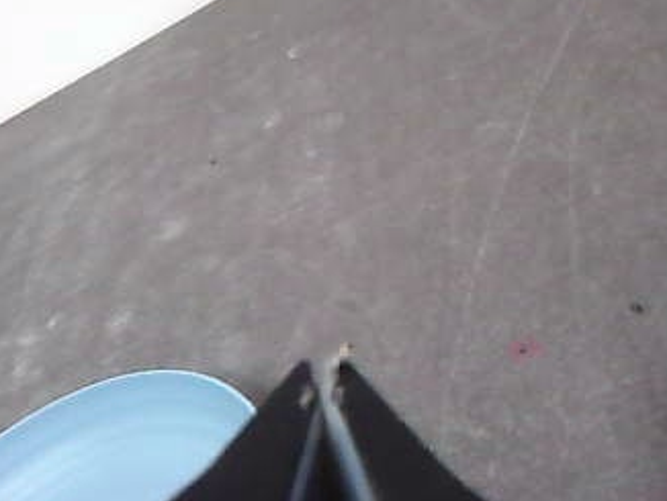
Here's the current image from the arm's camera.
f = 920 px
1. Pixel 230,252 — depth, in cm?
43.6 cm.
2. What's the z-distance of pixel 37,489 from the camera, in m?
0.363 m.
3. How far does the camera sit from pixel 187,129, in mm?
576 mm.
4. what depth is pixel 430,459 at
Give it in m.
0.100 m.
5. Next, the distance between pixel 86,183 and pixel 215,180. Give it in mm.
135 mm.
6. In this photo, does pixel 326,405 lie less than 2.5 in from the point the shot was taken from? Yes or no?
No.
